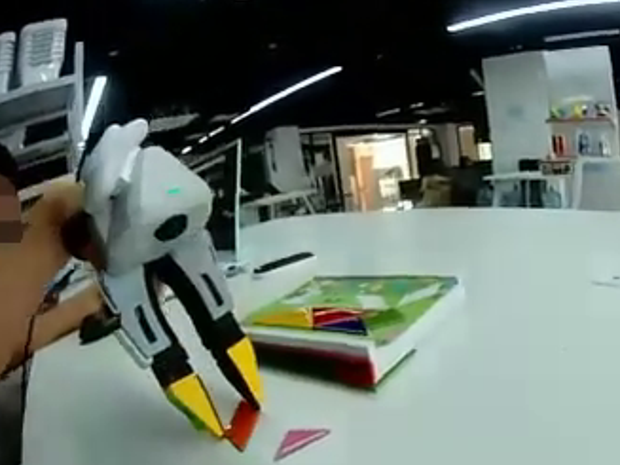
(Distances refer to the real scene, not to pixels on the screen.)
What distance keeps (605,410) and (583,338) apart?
106 millimetres

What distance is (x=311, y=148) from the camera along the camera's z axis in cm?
562.5

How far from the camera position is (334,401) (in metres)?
0.27

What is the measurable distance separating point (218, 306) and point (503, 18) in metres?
4.39

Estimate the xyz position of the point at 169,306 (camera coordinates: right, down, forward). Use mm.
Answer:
(-254, 117, 677)

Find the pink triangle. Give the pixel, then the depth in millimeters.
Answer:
[302,445], 226 millimeters

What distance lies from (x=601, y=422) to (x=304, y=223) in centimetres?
138.2

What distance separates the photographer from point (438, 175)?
515.8 cm

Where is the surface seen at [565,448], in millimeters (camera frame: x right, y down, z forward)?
(134, 113, 158)

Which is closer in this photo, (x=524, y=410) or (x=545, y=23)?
(x=524, y=410)

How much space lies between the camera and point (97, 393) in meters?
0.38

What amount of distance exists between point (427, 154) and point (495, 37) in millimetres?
1868

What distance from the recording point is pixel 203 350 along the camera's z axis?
0.43m

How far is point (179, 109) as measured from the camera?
542.0 centimetres

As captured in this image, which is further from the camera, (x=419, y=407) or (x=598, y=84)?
(x=598, y=84)

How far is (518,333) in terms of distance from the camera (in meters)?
0.31

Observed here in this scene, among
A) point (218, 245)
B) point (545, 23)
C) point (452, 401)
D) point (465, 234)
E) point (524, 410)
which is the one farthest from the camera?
point (545, 23)

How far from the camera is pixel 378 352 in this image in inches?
11.18

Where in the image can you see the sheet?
[361,302]
